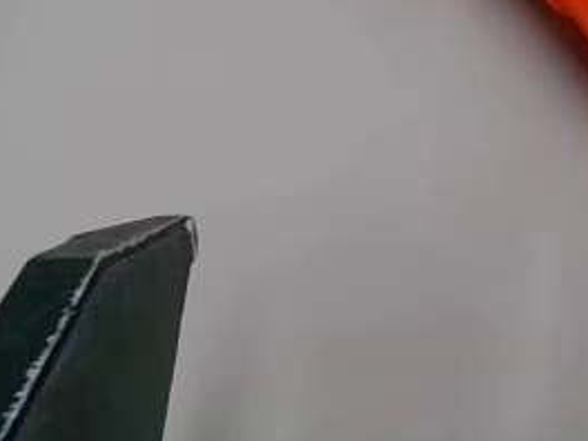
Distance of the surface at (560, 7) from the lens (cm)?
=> Estimated at 20.1 centimetres.
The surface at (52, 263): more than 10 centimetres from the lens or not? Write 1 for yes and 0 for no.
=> 0
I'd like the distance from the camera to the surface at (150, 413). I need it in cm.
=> About 8.8 centimetres.
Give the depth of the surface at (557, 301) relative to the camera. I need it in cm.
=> Depth: 18.8 centimetres.
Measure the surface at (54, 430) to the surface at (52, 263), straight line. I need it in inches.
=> I get 0.6 inches.
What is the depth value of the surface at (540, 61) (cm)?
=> Estimated at 21.5 centimetres.
